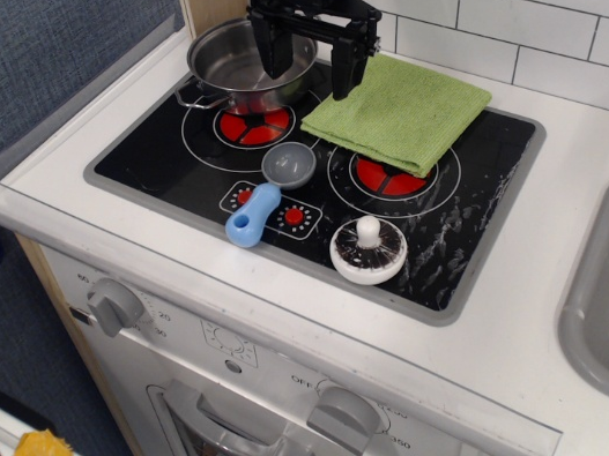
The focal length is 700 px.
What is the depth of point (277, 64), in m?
0.508
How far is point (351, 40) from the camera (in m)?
0.450
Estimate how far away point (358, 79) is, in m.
0.494
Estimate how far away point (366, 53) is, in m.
0.460
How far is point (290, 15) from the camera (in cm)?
48.0
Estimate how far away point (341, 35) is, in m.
0.461
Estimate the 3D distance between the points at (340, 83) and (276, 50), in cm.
5.8
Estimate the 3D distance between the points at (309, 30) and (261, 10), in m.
0.036
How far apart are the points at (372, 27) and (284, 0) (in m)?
0.061
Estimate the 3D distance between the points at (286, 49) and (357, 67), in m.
0.058
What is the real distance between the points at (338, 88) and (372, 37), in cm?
4.5
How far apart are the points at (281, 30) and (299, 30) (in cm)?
2.4
